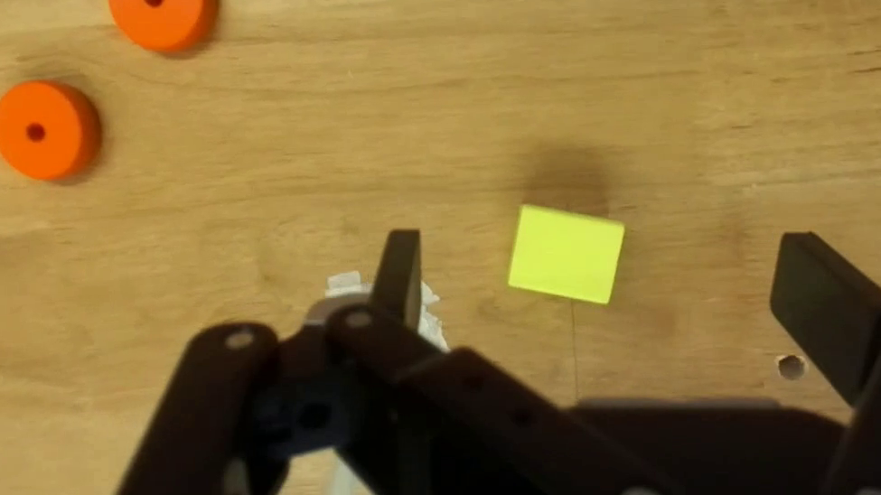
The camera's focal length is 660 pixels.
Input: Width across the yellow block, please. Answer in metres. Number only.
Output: 0.035
